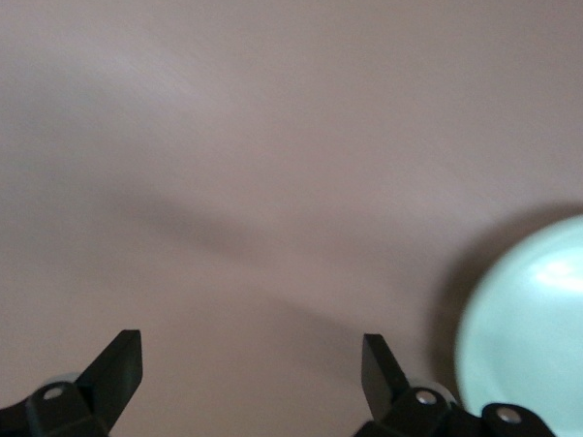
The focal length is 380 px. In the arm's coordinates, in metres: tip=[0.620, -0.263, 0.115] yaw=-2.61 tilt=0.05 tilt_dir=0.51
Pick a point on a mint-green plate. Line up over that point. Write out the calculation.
Mint-green plate: at (519, 343)
Going straight down, the gripper lands at: (270, 278)
Gap right in the picture ≈ 0.180 m
Gap up in the picture ≈ -0.048 m
Picture right, in the arm's axes = (cos(yaw), sin(yaw)) = (cos(-2.61), sin(-2.61)) = (-0.862, -0.507)
Picture up, in the arm's axes = (-sin(yaw), cos(yaw)) = (0.507, -0.862)
Move = gap right * picture right + gap up * picture up = 0.180 * (-0.862, -0.507) + (-0.048) * (0.507, -0.862) = (-0.179, -0.050) m
New position = tip + move = (0.620, -0.263) + (-0.179, -0.050) = (0.441, -0.313) m
Distance to move = sqrt((-0.179)^2 + (-0.050)^2) = 0.186 m
Lined up before moving (within 0.02 m)? 0.186 >= 0.02, so no
